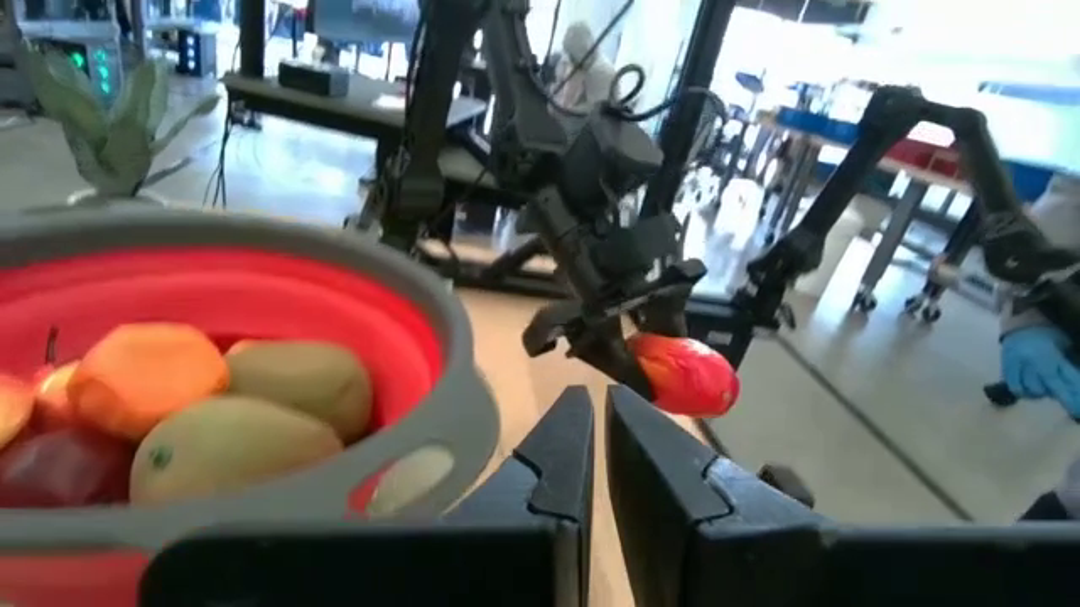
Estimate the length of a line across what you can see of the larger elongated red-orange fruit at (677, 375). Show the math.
Physical size ≈ 7.0 cm
Edges: (645, 372), (737, 382)
Size in pixels = √((737 − 645)² + (382 − 372)²) = 93 px
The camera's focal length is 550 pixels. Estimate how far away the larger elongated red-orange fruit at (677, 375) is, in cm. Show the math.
Depth = focal length × physical size ÷ size in pixels = 550 × 7.0 ÷ 93 = 41.4 cm
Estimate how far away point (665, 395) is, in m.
0.426
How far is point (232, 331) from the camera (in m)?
0.270
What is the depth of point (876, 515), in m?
1.898
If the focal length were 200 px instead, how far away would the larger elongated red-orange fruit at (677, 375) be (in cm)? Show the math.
Depth = focal length × physical size ÷ size in pixels = 200 × 7.0 ÷ 93 = 15.1 cm
